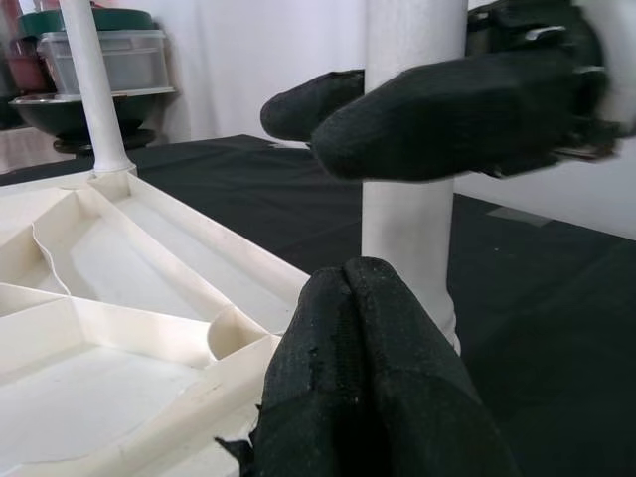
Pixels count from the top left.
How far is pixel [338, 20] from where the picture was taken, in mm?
599
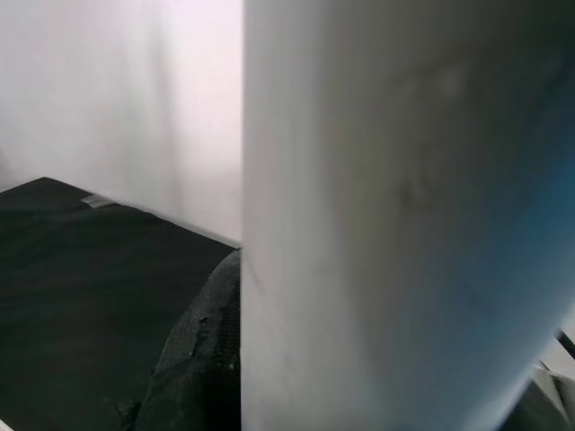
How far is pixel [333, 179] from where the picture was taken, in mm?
92
